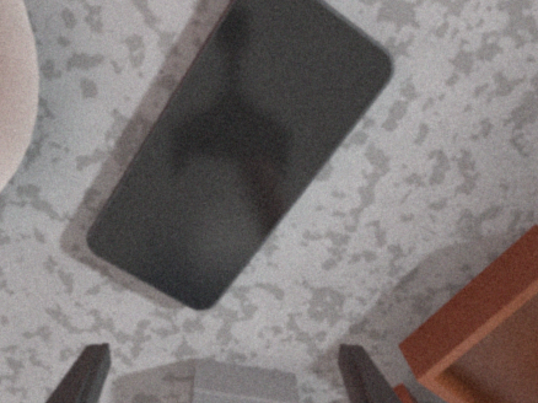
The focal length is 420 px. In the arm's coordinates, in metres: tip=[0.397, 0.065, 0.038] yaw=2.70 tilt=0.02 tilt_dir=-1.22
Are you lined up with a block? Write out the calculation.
Block: pixel (243, 398)
Where the gripper would land: (227, 226)
Gap right in the picture ≈ 0.008 m
Gap up in the picture ≈ -0.088 m
Picture right, in the arm's axes = (cos(yaw), sin(yaw)) = (cos(2.70), sin(2.70)) = (-0.904, 0.427)
Picture up, in the arm's axes = (-sin(yaw), cos(yaw)) = (-0.427, -0.904)
Move = gap right * picture right + gap up * picture up = 0.008 * (-0.904, 0.427) + (-0.088) * (-0.427, -0.904) = (0.030, 0.083) m
Goal = tip + move = (0.397, 0.065) + (0.030, 0.083) = (0.427, 0.148) m
Length of the move = sqrt(0.030^2 + 0.083^2) = 0.088 m
Lined up (within 0.02 m)? 0.088 >= 0.02, so no
